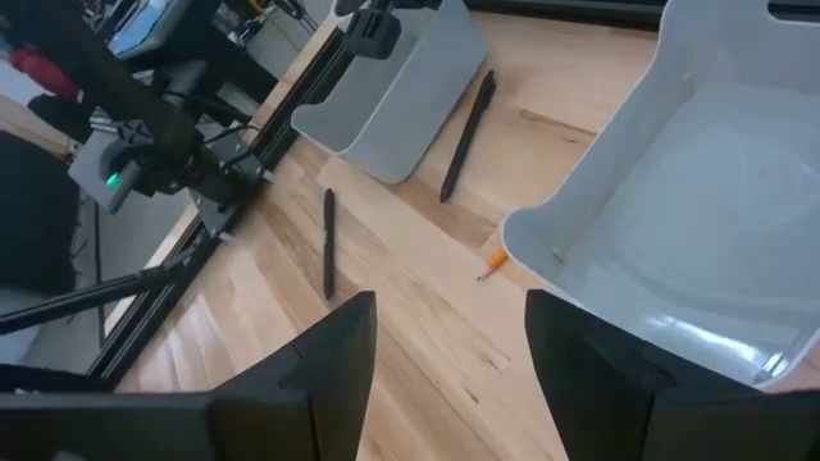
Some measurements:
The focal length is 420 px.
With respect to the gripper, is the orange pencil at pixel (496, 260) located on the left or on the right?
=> right
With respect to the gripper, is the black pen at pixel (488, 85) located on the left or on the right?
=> right
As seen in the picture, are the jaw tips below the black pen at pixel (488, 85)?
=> yes
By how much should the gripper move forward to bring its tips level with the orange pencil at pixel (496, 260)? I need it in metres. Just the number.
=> 0.200
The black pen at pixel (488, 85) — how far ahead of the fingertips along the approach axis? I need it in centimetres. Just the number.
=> 33.4
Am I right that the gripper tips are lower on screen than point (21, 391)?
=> no
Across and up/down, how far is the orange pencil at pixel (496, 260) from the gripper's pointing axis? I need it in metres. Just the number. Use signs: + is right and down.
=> 0.055, 0.078
